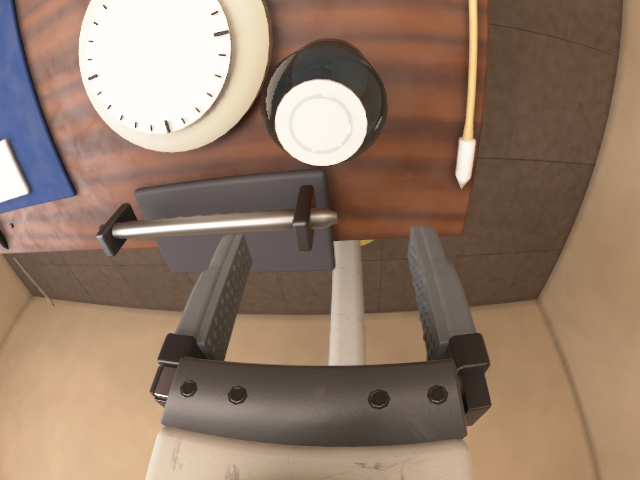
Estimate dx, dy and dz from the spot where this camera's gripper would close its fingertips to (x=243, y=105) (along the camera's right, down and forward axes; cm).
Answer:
(-6.6, -11.3, 10.4)

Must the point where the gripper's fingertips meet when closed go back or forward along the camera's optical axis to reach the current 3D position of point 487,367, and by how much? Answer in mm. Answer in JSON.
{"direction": "back", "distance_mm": 60}

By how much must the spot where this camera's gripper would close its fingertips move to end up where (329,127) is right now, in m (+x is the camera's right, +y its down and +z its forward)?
(0.001, -0.051, -0.002)

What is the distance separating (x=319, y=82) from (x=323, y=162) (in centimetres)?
3.7

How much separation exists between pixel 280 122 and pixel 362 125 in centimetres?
3.6

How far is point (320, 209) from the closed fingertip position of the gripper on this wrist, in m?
0.100

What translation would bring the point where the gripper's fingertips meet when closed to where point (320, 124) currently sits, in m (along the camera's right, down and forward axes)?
(-0.003, -0.052, -0.003)

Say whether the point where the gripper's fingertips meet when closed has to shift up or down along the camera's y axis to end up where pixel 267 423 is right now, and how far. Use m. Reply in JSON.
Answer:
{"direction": "down", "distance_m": 0.037}

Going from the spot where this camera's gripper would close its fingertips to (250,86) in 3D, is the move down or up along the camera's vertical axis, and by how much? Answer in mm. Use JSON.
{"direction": "up", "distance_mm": 125}

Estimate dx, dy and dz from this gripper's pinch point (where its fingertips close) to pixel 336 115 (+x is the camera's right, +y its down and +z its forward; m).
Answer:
(0.004, -0.055, -0.006)

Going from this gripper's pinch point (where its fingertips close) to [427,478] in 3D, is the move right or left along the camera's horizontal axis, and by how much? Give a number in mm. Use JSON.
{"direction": "right", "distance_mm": 17}

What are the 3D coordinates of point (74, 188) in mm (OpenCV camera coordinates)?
(-318, -67, 310)

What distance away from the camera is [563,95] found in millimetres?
817

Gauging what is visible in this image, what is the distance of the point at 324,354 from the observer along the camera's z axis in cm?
147.5

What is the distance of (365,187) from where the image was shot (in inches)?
11.74

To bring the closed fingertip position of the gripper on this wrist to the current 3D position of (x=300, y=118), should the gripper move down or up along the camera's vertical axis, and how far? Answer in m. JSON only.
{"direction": "up", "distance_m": 0.054}

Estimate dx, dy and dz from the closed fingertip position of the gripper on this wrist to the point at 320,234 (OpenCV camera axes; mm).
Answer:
(-2, -8, 193)

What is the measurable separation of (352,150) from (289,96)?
0.037 metres

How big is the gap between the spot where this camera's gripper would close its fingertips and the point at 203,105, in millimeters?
174

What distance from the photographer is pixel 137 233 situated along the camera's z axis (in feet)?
0.800
